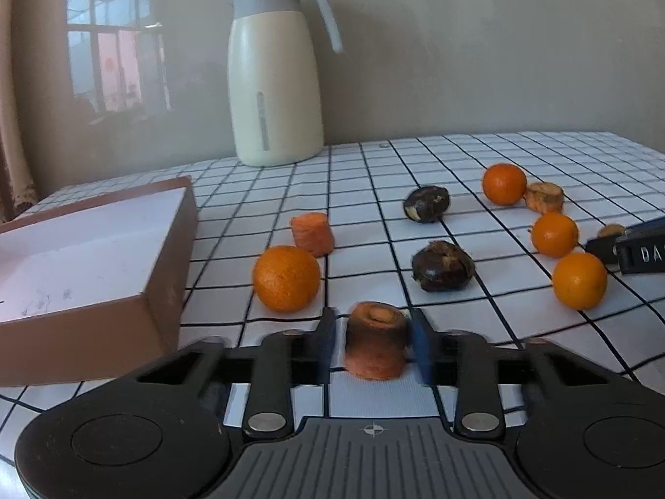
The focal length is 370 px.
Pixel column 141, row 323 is 3.4 cm above the table.
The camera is 12.8 cm above the table.
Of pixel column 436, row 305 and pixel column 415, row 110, pixel column 436, row 305 is lower.
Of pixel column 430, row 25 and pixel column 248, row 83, pixel column 248, row 83 is lower.
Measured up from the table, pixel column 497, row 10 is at 22.5 cm.
